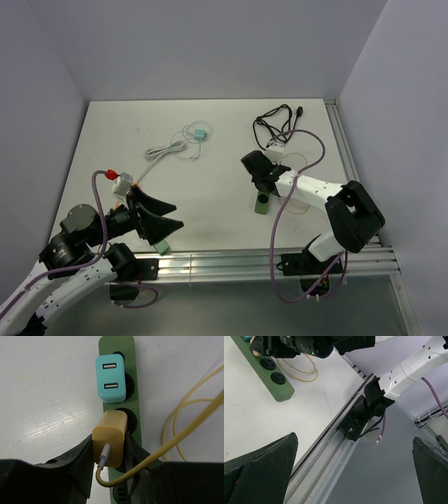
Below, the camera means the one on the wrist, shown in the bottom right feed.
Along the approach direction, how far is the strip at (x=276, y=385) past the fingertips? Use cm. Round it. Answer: 28 centimeters from the fingertips.
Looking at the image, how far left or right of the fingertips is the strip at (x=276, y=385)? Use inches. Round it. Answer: It's 8 inches to the left.
